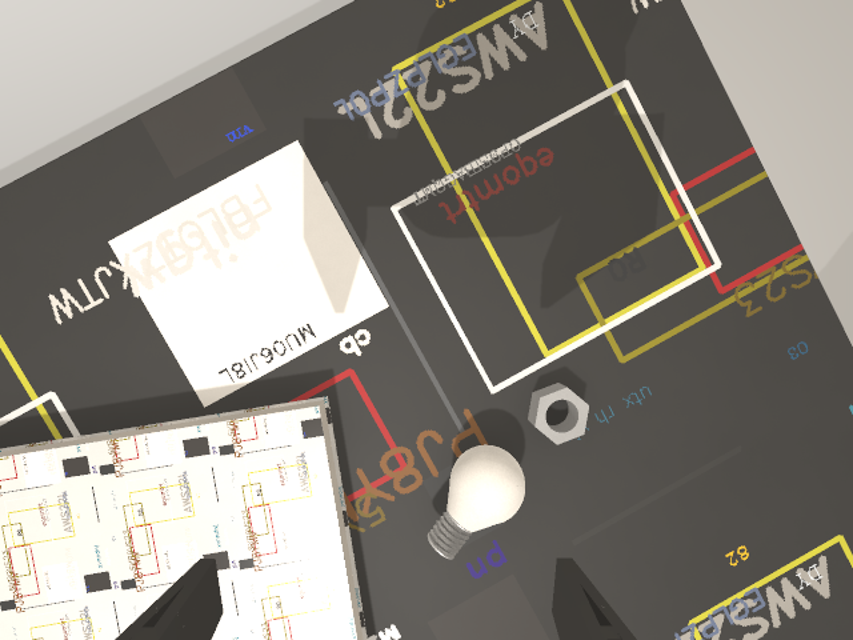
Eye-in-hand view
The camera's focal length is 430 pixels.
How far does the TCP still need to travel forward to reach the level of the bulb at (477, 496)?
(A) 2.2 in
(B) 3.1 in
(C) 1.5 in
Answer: B
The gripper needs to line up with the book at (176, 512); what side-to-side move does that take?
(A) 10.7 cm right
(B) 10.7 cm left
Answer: B
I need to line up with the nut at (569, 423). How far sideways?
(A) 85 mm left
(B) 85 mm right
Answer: B
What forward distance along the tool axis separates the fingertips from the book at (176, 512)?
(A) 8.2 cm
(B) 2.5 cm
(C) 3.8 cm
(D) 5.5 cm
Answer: A
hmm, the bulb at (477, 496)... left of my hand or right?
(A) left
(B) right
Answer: B
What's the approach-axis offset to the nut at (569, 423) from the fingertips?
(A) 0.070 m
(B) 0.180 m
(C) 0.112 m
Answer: C
